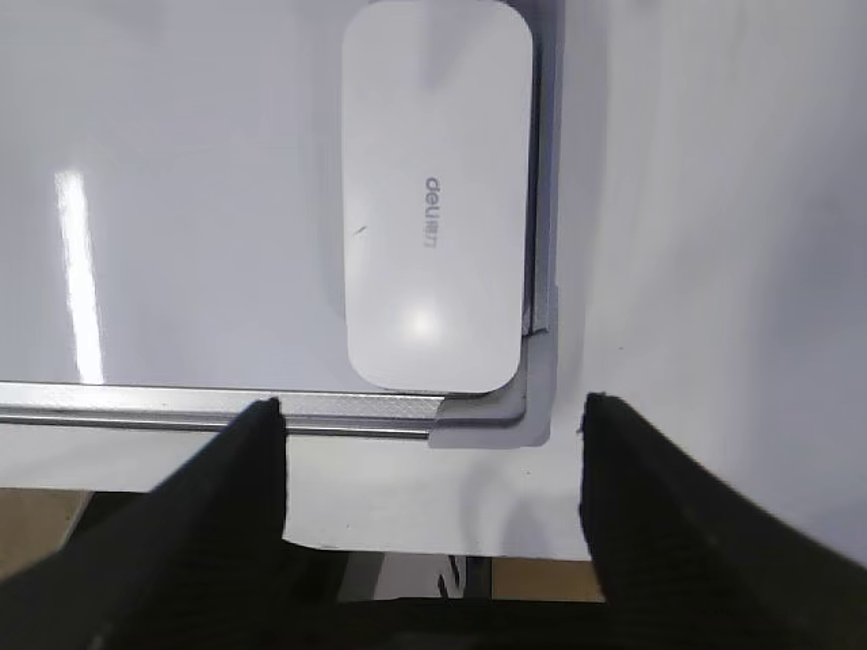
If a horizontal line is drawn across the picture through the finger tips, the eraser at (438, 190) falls above it.
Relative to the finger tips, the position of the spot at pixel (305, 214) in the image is higher.
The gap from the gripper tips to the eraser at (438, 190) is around 4.5 in.
